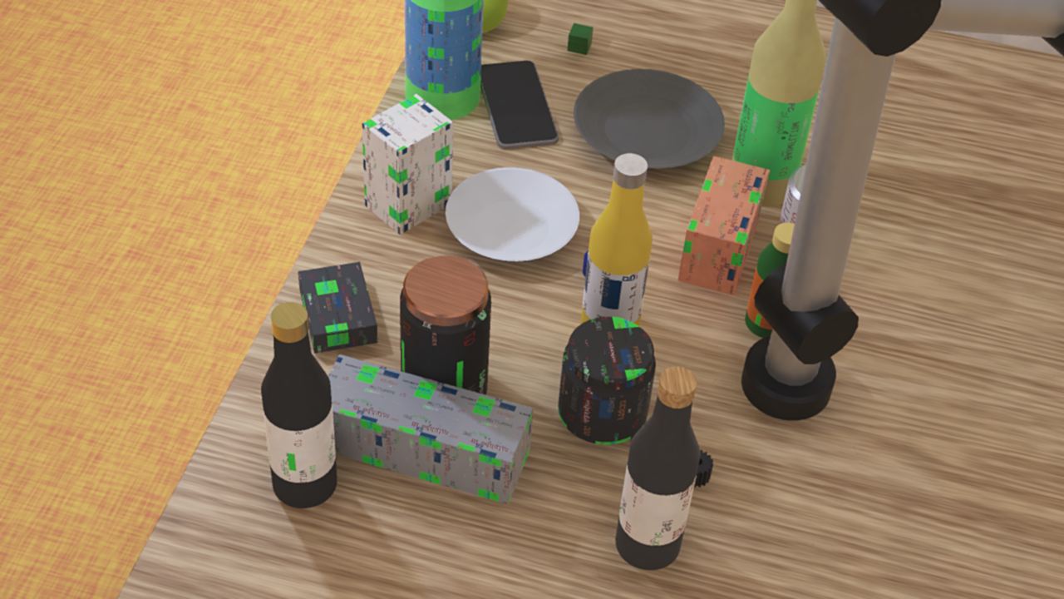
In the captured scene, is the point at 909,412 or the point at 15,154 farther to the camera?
the point at 15,154

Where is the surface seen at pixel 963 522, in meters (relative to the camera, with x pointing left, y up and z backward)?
(-0.404, -0.209, -1.451)

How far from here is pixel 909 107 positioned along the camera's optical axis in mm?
1860

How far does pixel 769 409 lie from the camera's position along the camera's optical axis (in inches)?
59.65

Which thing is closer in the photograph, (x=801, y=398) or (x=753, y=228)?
(x=801, y=398)

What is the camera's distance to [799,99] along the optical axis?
1.62 metres

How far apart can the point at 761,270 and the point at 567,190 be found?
26.2 cm

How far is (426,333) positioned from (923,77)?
0.82 metres

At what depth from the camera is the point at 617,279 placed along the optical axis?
1490 mm

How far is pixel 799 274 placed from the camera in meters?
1.40

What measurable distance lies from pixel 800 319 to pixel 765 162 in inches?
11.85

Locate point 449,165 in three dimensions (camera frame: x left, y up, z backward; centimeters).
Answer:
(8.9, 14.3, -165.9)

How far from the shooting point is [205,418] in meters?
2.36

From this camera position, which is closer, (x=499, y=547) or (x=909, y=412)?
(x=499, y=547)

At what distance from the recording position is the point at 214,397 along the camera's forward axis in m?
2.39

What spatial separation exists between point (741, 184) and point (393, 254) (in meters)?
0.38

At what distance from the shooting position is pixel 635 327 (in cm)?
146.5
